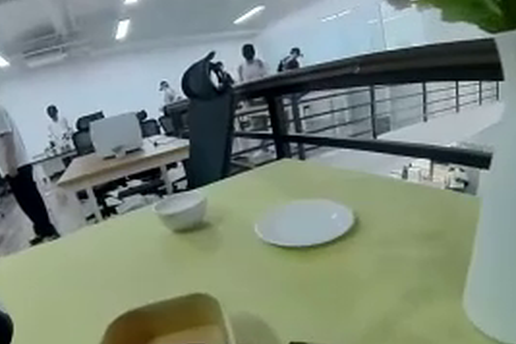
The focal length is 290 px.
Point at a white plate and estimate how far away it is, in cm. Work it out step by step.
Position in the image: (302, 223)
Edge pixels: (256, 224), (354, 224)
Size in pixels = 354 − 256 = 98 px
True size ≈ 15.2 cm
Distance from the camera = focal length × true size / size in pixels = 290 × 15.2 / 98 = 45.0 cm
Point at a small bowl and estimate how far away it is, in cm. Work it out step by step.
Position in the image: (182, 211)
Edge pixels: (158, 216), (206, 207)
Size in pixels = √((206 − 158)² + (216 − 207)²) = 49 px
True size ≈ 8.3 cm
Distance from the camera = focal length × true size / size in pixels = 290 × 8.3 / 49 = 49.1 cm
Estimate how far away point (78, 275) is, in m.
0.425
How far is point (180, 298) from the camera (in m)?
0.270
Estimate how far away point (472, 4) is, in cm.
14.1
